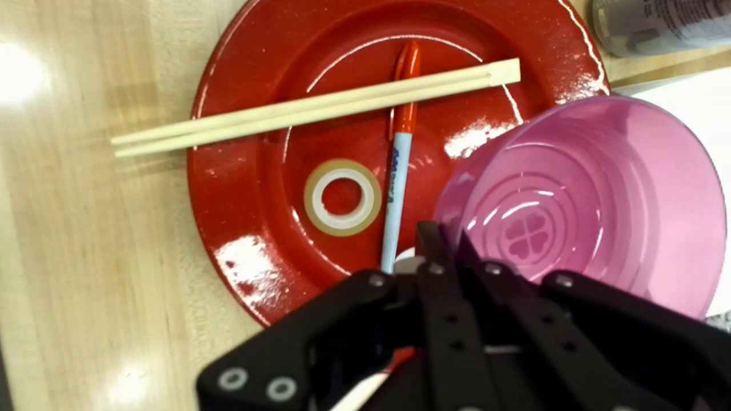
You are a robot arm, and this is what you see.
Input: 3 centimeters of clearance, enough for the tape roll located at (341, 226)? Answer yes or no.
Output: no
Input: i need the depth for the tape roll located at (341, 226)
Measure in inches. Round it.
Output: ~10 inches
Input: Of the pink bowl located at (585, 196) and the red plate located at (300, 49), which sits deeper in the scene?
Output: the red plate
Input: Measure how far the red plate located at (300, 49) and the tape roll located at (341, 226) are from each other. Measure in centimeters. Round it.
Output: ~10 centimeters
